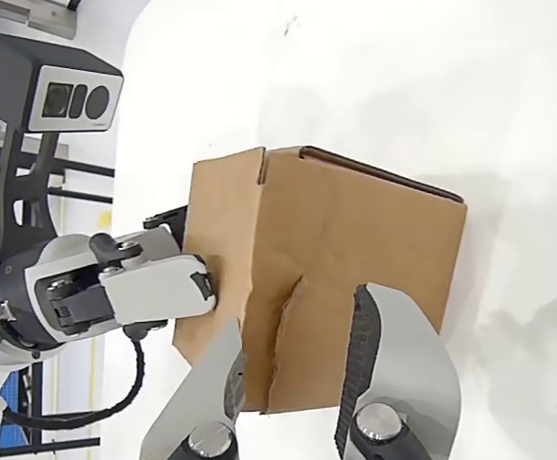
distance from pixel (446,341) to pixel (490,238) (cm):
4.4
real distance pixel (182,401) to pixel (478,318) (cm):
12.0
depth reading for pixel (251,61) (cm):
34.3
